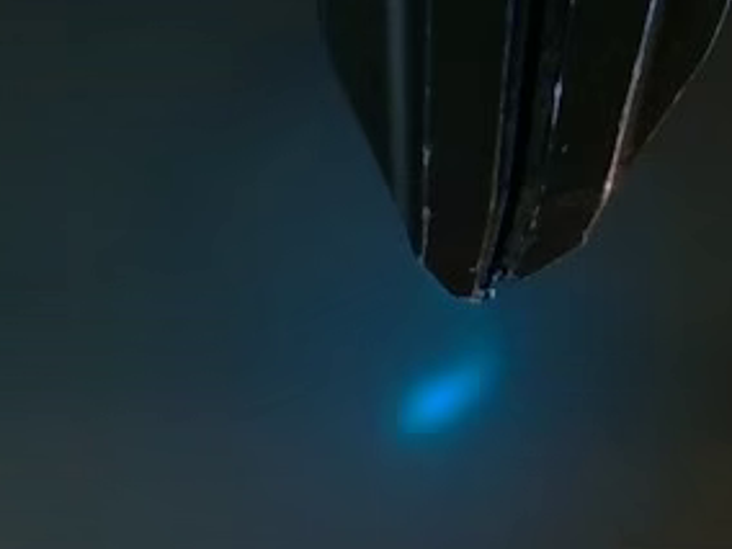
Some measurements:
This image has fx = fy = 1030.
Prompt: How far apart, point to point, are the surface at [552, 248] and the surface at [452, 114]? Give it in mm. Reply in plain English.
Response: The direct distance between the surface at [552, 248] and the surface at [452, 114] works out to 24 mm.

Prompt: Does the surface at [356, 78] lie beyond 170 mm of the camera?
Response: no

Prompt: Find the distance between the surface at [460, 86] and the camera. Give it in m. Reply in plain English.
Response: The surface at [460, 86] appears at a camera distance of 0.077 m.

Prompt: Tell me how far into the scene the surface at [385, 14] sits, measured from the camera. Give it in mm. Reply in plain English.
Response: The surface at [385, 14] sits 75 mm from the camera.

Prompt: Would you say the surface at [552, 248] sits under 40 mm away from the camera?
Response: no

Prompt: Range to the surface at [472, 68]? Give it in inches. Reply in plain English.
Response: The distance between the lens and the surface at [472, 68] is 3.0 in.

